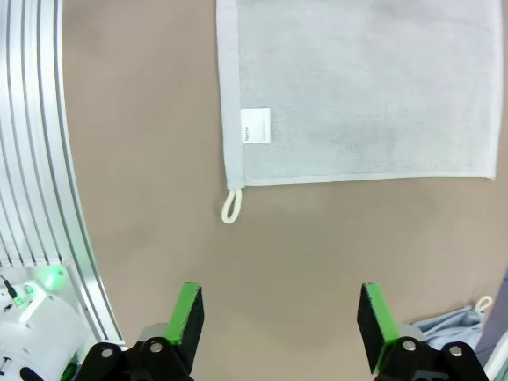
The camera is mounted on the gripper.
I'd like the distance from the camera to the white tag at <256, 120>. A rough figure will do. 28 centimetres
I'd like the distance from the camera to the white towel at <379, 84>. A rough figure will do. 29 centimetres
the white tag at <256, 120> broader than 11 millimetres yes
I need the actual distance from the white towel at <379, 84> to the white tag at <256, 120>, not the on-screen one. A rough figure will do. 13 centimetres
